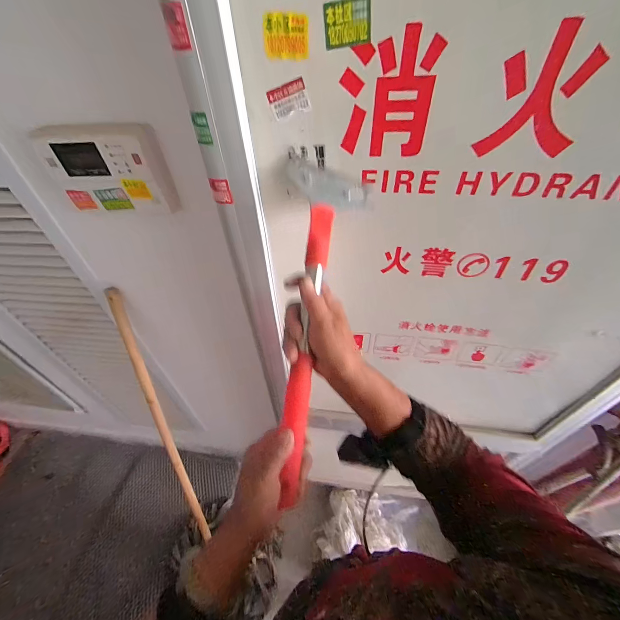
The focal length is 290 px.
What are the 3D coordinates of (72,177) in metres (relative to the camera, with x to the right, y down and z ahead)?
(-0.376, -0.210, 0.456)

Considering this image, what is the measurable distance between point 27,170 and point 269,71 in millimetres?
494

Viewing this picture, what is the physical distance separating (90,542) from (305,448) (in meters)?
1.688

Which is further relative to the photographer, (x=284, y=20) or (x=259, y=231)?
(x=259, y=231)

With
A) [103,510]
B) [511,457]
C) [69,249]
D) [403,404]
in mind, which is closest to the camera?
[403,404]

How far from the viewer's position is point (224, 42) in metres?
0.254

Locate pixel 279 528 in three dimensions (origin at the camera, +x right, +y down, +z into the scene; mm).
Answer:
(-132, 930, 1226)

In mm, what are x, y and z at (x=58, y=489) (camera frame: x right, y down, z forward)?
(-1211, 863, 1383)

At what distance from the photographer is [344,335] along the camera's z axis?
0.316 metres

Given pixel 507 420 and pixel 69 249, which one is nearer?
pixel 69 249

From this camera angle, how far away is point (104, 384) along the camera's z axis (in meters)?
1.214

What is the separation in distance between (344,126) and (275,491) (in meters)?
0.395

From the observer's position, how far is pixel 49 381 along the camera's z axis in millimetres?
1102

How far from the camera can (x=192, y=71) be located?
27.0 cm

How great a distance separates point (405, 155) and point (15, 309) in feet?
3.497

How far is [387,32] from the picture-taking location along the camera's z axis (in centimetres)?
25.1

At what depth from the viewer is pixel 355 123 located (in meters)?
0.303

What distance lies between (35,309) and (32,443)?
4.450 feet

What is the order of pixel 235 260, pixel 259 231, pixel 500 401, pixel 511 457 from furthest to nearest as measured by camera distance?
pixel 511 457 > pixel 500 401 > pixel 235 260 > pixel 259 231

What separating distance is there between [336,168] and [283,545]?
1444 millimetres

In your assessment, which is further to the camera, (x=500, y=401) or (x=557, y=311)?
(x=500, y=401)

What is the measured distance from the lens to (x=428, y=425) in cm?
33.9

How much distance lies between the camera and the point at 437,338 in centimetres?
51.7
